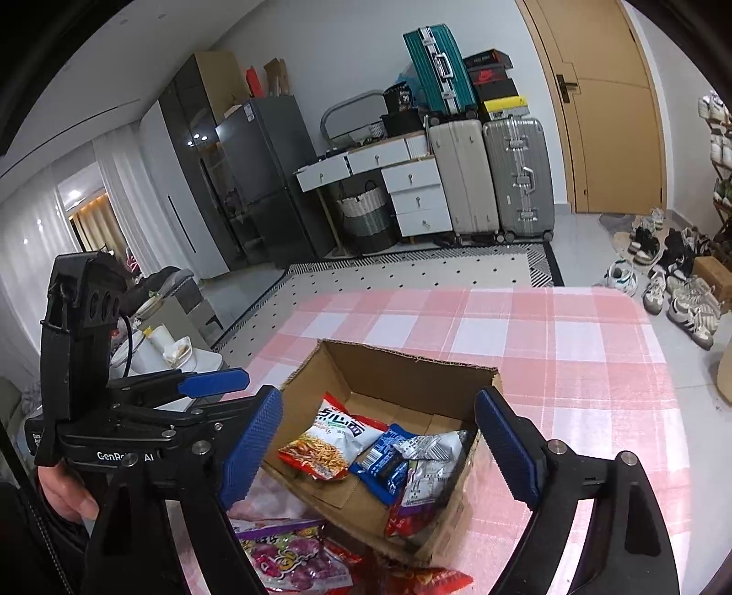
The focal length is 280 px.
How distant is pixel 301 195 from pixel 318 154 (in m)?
0.49

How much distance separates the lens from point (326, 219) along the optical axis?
93.34 inches

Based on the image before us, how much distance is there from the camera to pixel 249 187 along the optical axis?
2192 millimetres

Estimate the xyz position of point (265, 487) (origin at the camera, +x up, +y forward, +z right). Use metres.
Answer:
(-0.225, 0.299, -0.149)

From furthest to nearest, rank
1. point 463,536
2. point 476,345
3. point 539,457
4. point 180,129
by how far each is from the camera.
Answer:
point 180,129 > point 476,345 > point 463,536 > point 539,457

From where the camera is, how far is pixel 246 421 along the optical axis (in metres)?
0.08

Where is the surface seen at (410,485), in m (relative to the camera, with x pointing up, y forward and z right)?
(-0.152, 0.219, 0.029)

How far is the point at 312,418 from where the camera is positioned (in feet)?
1.05

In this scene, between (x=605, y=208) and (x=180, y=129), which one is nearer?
(x=605, y=208)

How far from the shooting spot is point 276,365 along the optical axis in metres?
0.52

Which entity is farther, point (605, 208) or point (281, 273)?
point (281, 273)

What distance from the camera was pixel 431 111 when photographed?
141.3cm

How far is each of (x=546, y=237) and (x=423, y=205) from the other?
85.7 cm

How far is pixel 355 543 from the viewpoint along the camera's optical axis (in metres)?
0.21

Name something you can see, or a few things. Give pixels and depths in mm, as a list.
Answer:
- silver bag (428, 467): 223 mm

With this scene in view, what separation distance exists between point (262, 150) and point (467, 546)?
99.34 inches

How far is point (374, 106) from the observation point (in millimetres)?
1756

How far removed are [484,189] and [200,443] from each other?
6.006 ft
